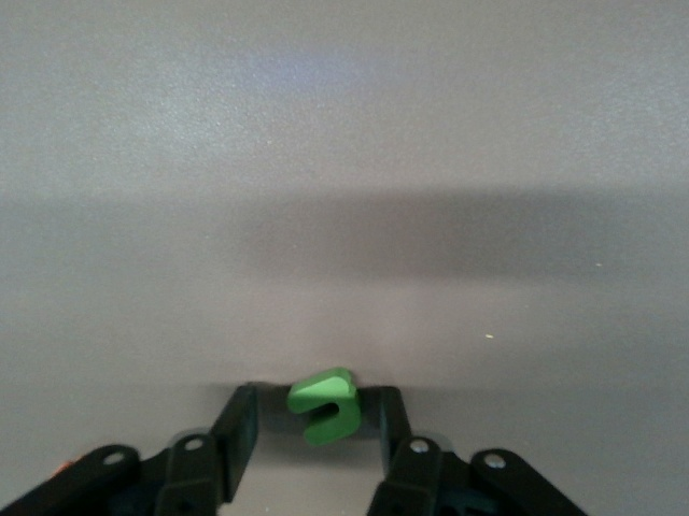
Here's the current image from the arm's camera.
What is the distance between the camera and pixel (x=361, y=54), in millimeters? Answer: About 134 millimeters from the camera.
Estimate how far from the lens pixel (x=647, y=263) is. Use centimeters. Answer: Close to 14.1 centimeters.
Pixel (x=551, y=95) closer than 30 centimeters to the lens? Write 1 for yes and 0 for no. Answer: 1
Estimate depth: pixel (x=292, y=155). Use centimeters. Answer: Close to 14.1 centimeters.
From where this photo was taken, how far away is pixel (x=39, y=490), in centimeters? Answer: I'd estimate 9.8 centimeters.
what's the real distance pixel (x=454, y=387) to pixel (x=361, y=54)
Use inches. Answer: ~4.7 inches
